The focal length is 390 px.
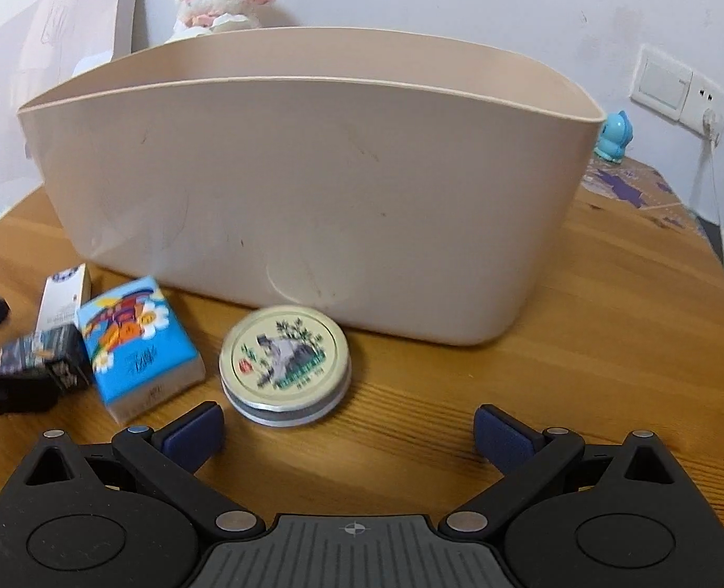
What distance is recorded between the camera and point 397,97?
9.5 cm

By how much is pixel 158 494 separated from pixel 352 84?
0.107 metres

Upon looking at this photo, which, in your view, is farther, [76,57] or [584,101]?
[76,57]

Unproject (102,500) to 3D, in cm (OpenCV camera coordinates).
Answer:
(-4.7, 3.6, 5.2)

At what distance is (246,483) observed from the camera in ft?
0.427

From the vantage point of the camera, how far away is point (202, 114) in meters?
0.108

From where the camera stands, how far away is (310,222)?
13.5 cm

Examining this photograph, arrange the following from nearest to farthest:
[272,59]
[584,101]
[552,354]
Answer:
[584,101]
[552,354]
[272,59]

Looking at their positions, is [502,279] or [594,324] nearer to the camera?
[502,279]

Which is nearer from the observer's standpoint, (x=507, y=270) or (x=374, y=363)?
(x=507, y=270)

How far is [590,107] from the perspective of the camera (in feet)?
0.401

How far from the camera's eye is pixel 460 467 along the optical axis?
0.140m

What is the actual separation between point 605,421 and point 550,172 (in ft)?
0.408

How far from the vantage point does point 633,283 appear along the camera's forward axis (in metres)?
0.234

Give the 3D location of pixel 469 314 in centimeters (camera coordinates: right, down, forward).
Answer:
(4.4, 0.8, 15.5)

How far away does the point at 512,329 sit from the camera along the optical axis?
0.195m

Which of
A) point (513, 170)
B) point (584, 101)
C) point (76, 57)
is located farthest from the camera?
point (76, 57)

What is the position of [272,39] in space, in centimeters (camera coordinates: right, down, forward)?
(-7.0, -20.6, 26.0)

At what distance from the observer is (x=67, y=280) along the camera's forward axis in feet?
0.609

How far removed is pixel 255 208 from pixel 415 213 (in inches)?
2.22

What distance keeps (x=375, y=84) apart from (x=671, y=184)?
60.4cm

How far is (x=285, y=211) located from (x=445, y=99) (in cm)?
6.7
